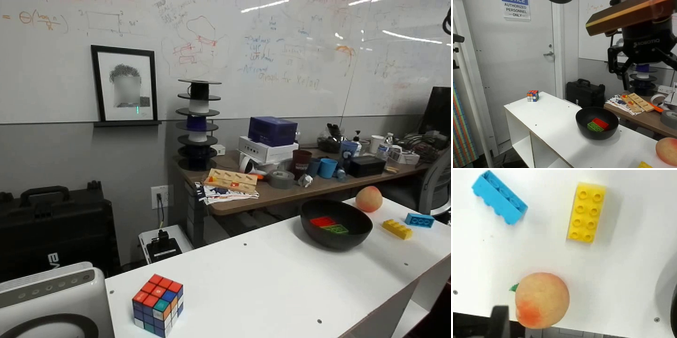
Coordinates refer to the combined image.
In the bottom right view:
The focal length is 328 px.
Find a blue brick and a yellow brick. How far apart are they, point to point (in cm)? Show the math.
Blue brick: pixel (500, 198), depth ≈ 37.9 cm
Yellow brick: pixel (586, 213), depth ≈ 38.0 cm
Gap in the image plane ≈ 10.1 cm
Depth gap = 38.0 - 37.9 = 0.1 cm
Total distance = √(gap in the image plane² + depth gap²) = √(10.1² + 0.1²) = 10.1 cm
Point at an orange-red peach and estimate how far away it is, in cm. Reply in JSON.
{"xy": [542, 301], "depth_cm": 40.3}
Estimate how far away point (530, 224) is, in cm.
42.2
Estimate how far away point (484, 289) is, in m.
0.492
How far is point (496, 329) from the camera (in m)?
0.131
